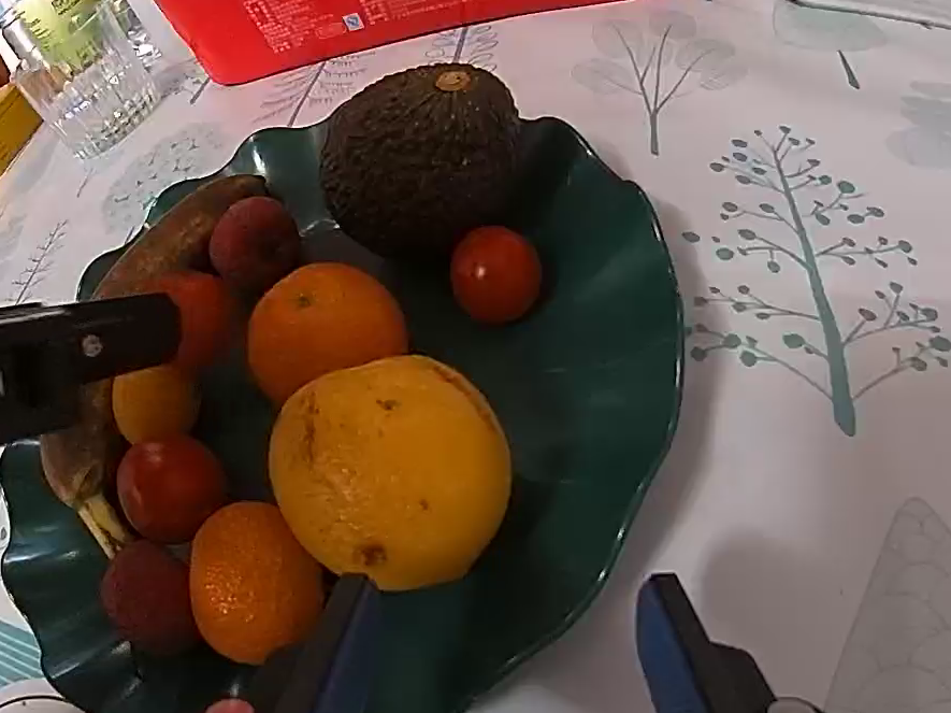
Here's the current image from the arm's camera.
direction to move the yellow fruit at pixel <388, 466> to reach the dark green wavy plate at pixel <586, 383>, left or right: right
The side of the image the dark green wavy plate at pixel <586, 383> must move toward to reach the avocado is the left.
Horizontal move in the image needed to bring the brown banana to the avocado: right.
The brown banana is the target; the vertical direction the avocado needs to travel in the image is down.
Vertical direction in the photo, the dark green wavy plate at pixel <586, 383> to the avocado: up.
